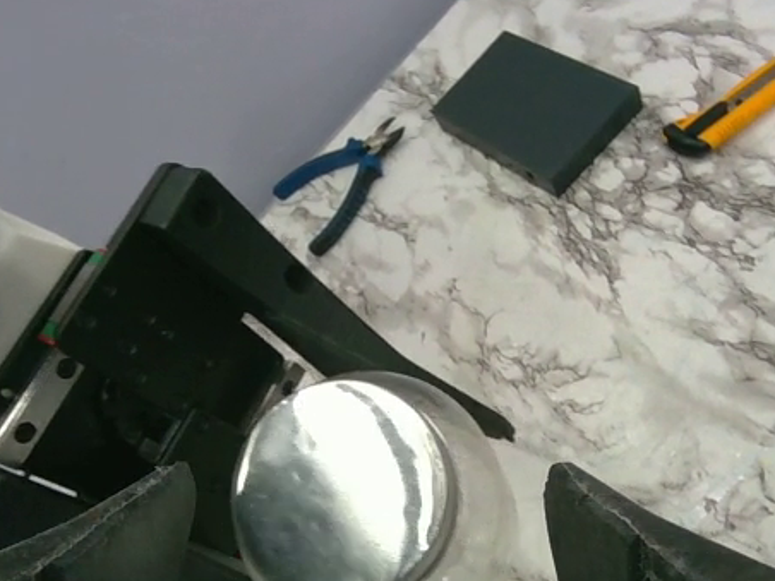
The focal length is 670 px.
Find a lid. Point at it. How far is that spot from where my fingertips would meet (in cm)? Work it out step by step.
Where the fingertips would meet: at (366, 478), depth ≈ 14.9 cm
Lid: at (345, 491), depth ≈ 15.1 cm
Ahead = object depth - fingertip depth = 15.1 - 14.9 = 0.2 cm
Right of the fingertips ≈ -0.5 cm
Down from the fingertips ≈ 0.3 cm
Straight-line distance = sqrt(ahead^2 + right^2 + down^2) = sqrt(0.2^2 + (-0.5)^2 + 0.3^2) = 0.6 cm
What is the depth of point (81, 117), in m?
0.60
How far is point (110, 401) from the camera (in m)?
0.20
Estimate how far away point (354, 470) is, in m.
0.15
